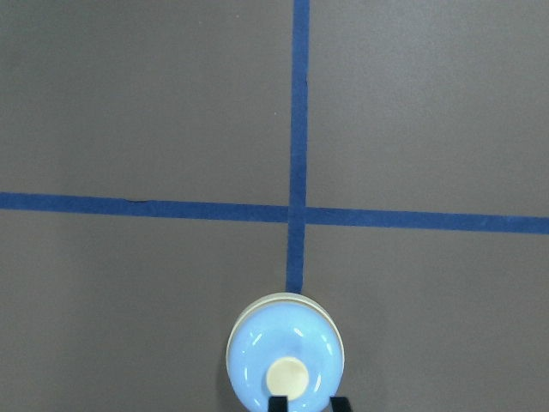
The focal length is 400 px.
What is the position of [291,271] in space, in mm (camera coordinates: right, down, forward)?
(10, 38, 229)

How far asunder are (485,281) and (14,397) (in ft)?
0.905

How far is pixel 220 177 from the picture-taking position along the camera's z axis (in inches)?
9.15

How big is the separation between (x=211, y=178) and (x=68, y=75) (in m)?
0.107

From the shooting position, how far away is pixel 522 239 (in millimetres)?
229

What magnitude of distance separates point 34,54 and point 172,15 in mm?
86

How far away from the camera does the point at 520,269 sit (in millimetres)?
228

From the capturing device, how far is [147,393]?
223 mm

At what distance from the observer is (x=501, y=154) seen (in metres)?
0.233

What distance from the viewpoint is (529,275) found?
22.8cm

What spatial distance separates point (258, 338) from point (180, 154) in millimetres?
113

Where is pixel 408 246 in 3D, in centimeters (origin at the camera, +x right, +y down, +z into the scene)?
(7.8, 2.4, 22.9)

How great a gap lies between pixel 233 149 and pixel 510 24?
7.21 inches

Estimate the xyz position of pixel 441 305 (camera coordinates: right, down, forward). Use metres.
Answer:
(0.096, 0.057, 0.227)

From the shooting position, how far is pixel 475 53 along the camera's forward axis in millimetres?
237

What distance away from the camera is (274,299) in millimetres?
219

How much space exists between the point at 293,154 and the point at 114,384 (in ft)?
0.546

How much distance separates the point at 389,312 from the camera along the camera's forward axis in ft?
0.744
